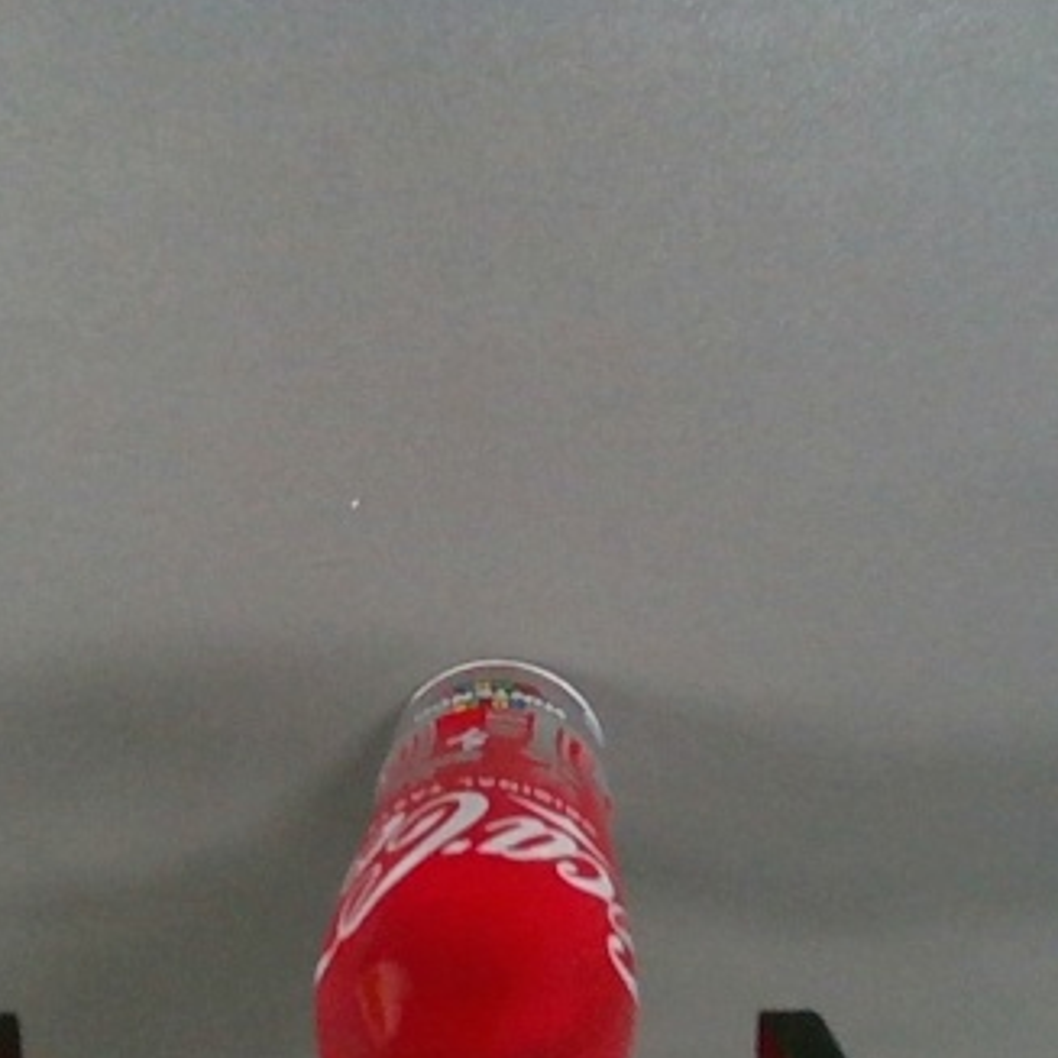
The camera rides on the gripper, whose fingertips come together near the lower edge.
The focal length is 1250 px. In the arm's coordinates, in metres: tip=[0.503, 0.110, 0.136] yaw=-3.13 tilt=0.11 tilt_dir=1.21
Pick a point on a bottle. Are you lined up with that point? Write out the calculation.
Bottle: pixel (480, 946)
Spot straight below the gripper: (382, 1004)
Error right in the picture ≈ 0.012 m
Error up in the picture ≈ 0.005 m
Picture right, in the arm's axes = (cos(yaw), sin(yaw)) = (cos(-3.13), sin(-3.13)) = (-1.000, -0.012)
Picture up, in the arm's axes = (-sin(yaw), cos(yaw)) = (0.012, -1.000)
Move = error right · picture right + error up · picture up = 0.012 · (-1.000, -0.012) + 0.005 · (0.012, -1.000) = (-0.012, -0.005) m
Target = tip + move = (0.503, 0.110) + (-0.012, -0.005) = (0.491, 0.105) m
Distance to move = √((-0.012)² + (-0.005)²) = 0.013 m
Lined up (within 0.02 m)? 0.013 < 0.02, so yes
